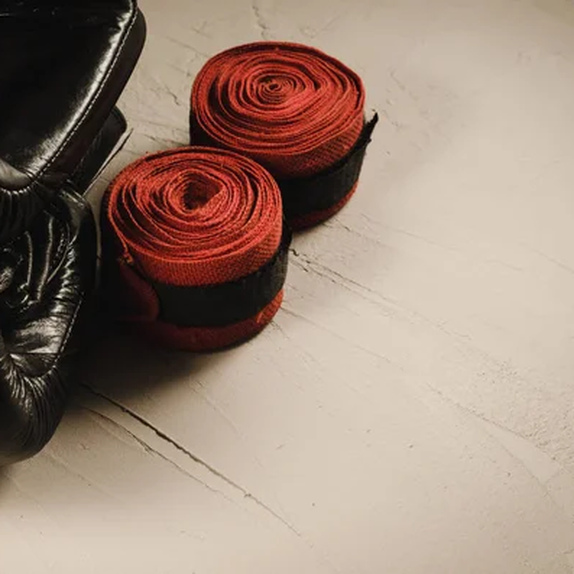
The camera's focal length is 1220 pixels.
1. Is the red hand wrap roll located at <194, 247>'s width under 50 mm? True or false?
False
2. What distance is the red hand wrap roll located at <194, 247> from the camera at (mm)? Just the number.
504
